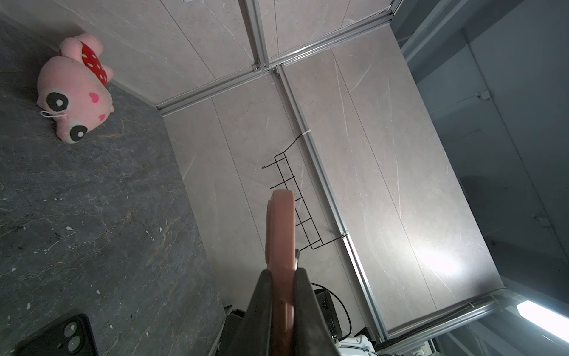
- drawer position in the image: can't see any drawer
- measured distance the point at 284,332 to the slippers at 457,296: no slippers in view
